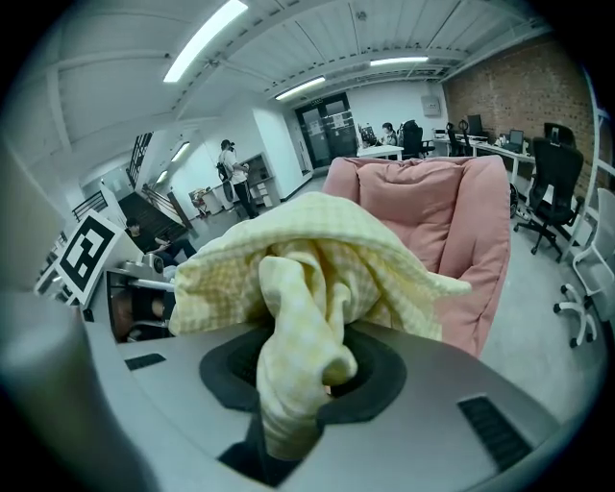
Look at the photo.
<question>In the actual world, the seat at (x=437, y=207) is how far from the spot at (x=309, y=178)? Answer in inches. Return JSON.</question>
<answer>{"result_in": 188.8}</answer>
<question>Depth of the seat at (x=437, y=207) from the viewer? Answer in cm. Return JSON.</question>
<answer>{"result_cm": 35.2}</answer>
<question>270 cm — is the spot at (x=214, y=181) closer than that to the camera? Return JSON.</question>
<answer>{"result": false}</answer>
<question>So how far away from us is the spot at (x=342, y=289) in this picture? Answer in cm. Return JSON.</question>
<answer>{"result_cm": 8.4}</answer>
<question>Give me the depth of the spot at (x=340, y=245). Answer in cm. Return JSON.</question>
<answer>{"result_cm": 8.9}</answer>
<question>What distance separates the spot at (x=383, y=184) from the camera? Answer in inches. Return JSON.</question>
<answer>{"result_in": 18.1}</answer>
